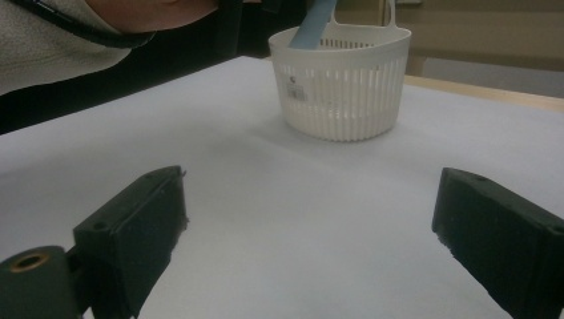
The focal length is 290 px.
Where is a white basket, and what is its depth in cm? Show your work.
Location: (339, 80)
Edges: (280, 97), (406, 61)
Apparent size = √((406 − 280)² + (97 − 61)²) = 131 px
True size ≈ 14.0 cm
Depth = focal length × true size / apparent size = 290 × 14.0 / 131 = 31.0 cm
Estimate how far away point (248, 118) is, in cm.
39.6
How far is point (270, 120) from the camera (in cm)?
38.7
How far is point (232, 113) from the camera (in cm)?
41.7
